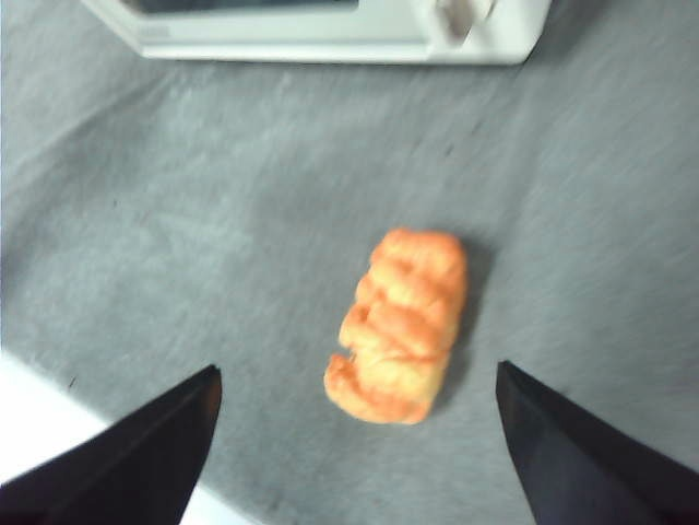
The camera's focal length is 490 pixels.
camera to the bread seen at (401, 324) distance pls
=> Approximately 9.9 inches.
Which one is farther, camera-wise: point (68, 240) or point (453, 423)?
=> That would be point (68, 240).
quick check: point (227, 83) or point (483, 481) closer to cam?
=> Point (483, 481) is nearer the lens.
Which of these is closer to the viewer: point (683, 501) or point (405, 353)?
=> point (683, 501)
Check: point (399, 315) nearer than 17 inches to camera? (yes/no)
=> Yes.
